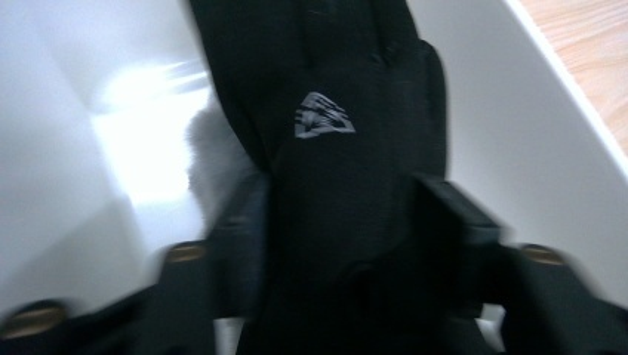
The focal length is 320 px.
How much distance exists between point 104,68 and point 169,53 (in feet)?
0.131

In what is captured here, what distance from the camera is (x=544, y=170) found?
23.7cm

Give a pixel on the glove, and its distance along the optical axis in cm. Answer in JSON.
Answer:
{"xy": [333, 193], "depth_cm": 9.4}

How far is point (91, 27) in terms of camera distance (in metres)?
0.203

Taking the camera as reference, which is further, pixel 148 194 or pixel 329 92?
pixel 148 194

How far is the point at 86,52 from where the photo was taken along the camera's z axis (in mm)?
199

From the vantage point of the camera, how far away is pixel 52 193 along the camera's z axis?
0.178 meters

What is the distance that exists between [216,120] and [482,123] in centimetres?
18.9

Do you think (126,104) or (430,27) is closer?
(126,104)

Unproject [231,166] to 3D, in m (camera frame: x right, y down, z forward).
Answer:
(-0.051, -0.007, 0.197)

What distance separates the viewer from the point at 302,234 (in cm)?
9.1

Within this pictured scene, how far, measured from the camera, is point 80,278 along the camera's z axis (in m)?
0.169

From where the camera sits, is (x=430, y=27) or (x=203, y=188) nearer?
(x=203, y=188)

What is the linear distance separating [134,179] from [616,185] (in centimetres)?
34.2

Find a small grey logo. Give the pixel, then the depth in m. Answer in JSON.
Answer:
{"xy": [323, 116], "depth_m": 0.105}

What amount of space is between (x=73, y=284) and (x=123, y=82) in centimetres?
12.1

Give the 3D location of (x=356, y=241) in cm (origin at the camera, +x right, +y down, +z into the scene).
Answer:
(1.2, 1.8, 9.1)

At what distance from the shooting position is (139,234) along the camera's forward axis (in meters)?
0.180

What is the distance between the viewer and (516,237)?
21.9 centimetres
